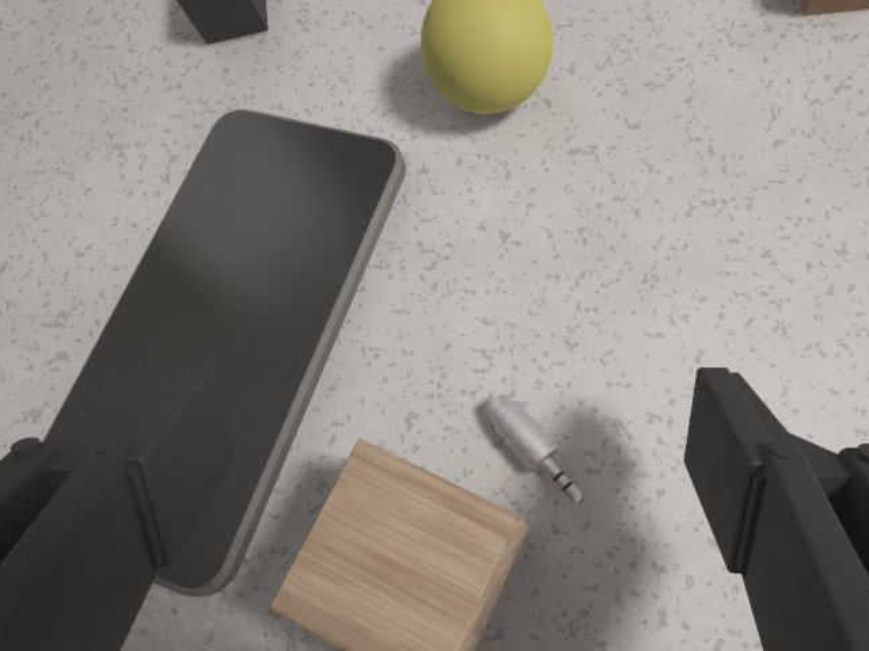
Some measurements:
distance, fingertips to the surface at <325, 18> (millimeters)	182
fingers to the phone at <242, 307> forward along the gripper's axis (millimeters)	58
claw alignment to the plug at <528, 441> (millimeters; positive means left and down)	[-18, +21]
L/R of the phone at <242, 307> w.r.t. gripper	left
